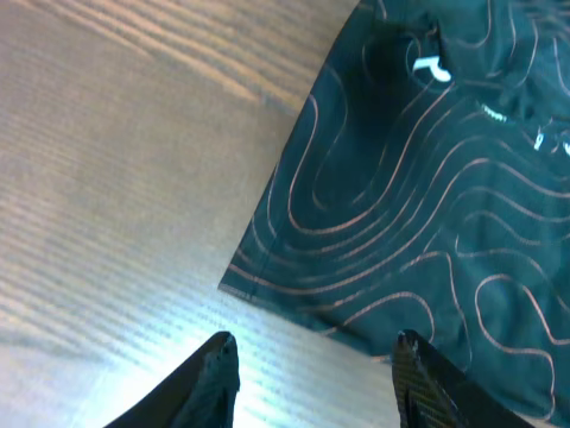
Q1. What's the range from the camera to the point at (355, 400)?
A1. 0.232m

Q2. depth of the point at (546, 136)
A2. 0.253m

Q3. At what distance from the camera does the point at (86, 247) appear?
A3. 0.241m

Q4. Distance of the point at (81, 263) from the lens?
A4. 0.240m

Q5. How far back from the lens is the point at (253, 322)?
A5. 0.237m

